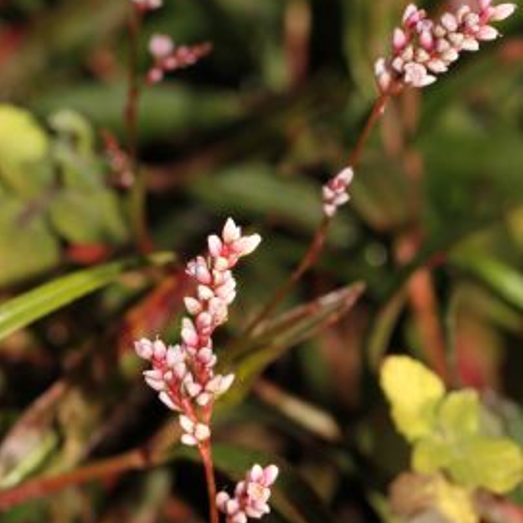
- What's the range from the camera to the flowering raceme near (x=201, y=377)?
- 222 millimeters.
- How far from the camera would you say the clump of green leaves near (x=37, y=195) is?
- 299 millimeters.
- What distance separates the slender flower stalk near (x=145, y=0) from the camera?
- 266 millimeters.
